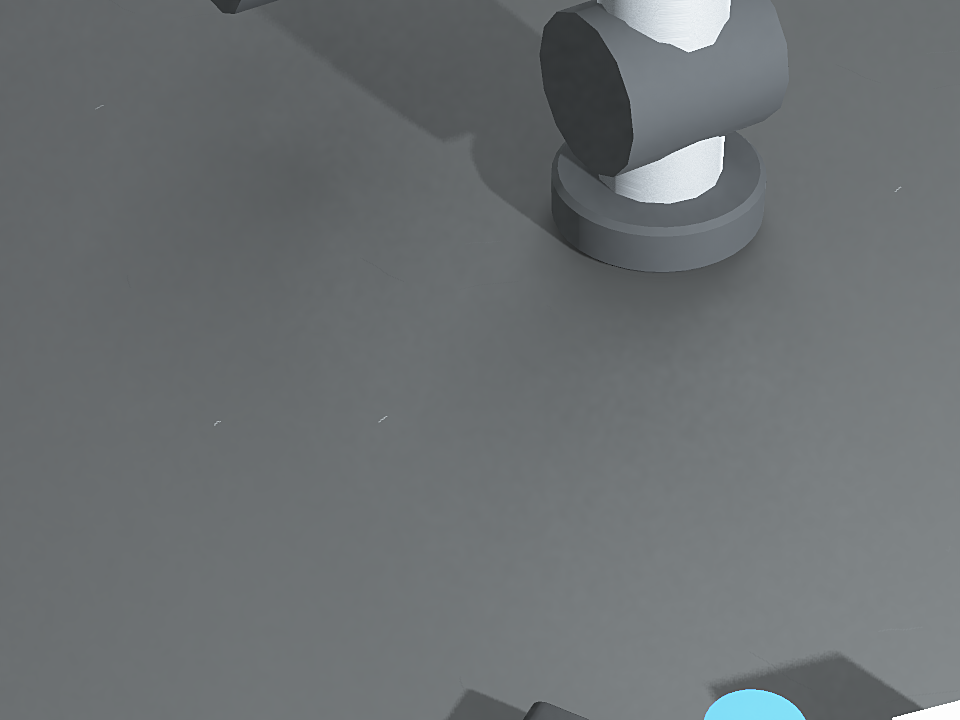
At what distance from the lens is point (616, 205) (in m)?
1.191

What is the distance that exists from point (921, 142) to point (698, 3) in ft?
0.845

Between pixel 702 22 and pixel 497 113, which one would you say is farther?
pixel 497 113

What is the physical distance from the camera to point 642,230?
1174mm

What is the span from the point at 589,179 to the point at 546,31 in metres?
0.099

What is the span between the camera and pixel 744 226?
1.195 metres

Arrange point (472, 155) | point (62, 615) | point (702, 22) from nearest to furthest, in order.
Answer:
point (62, 615)
point (702, 22)
point (472, 155)

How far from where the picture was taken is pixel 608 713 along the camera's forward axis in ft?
3.089

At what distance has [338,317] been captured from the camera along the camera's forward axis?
117.2cm

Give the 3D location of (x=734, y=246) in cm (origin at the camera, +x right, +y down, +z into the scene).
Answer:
(15.6, -6.9, 119.8)

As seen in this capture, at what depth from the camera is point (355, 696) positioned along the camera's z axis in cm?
95.3

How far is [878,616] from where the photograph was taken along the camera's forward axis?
983 millimetres

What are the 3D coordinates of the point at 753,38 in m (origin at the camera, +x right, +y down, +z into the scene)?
(0.159, -0.187, 1.140)

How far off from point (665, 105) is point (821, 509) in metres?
0.251

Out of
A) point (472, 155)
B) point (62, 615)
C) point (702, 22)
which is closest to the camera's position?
point (62, 615)

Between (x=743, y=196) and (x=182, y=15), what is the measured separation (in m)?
0.477

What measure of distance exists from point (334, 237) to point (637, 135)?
0.219 metres

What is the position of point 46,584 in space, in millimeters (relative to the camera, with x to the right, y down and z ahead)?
(-225, 116, 1015)

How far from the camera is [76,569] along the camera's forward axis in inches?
40.24

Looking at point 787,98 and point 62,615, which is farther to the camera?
point 787,98

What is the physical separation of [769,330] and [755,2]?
19.2 cm

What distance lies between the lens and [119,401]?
1120 millimetres
